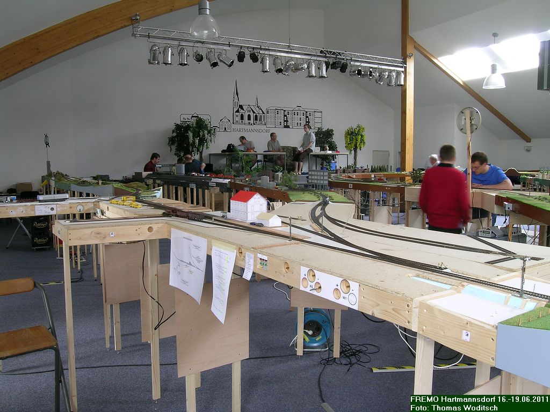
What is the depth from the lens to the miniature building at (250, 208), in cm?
273.5
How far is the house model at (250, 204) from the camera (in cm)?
273.5
